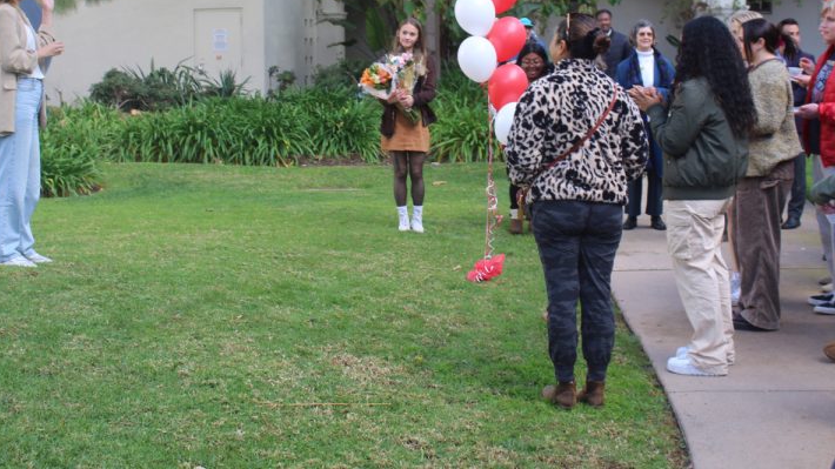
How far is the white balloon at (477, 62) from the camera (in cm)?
750.0
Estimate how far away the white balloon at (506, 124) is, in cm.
717.6
